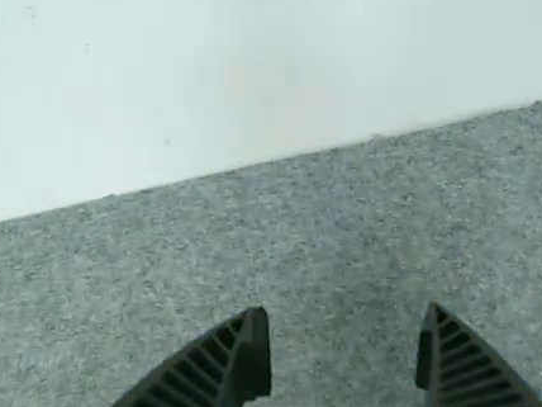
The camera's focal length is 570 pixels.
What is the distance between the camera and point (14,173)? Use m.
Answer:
0.401
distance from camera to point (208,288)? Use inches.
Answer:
15.2
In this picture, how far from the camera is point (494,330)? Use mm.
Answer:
361
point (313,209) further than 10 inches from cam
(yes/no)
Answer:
Yes
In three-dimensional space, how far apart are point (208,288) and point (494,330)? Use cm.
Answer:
19.1
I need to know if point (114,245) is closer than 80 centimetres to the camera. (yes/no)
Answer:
Yes
